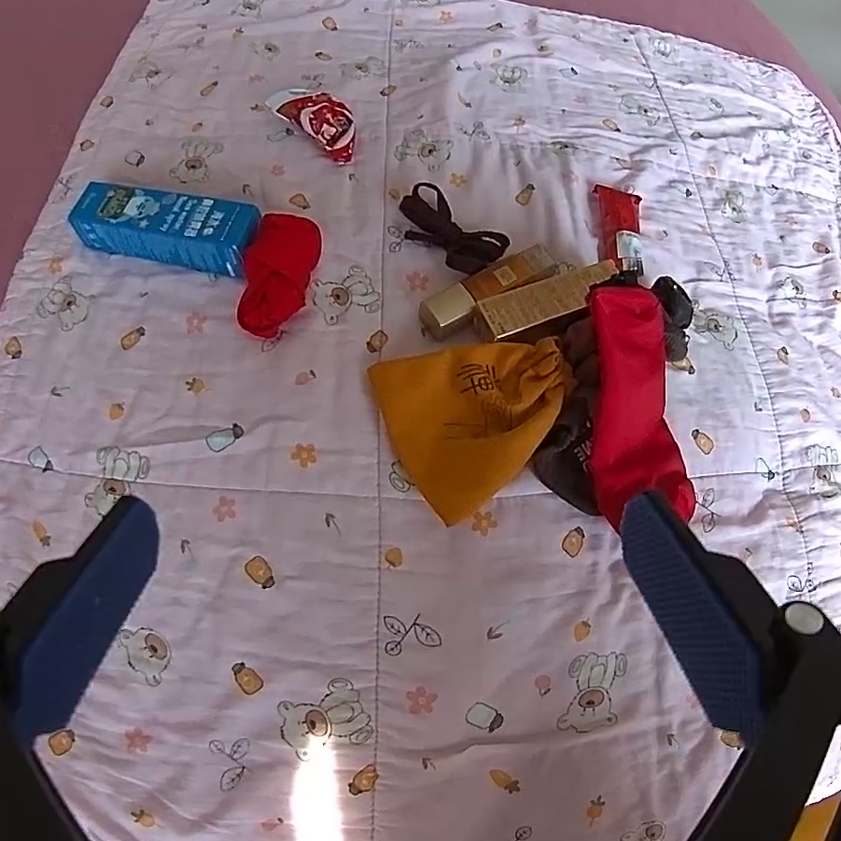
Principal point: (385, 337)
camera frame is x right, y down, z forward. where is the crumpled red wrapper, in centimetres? (-6.6, -21.0, 52.9)
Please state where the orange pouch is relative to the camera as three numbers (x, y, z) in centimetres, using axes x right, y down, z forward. (5.6, 5.8, 39.7)
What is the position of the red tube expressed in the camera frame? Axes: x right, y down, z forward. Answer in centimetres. (20.9, -9.9, 48.8)
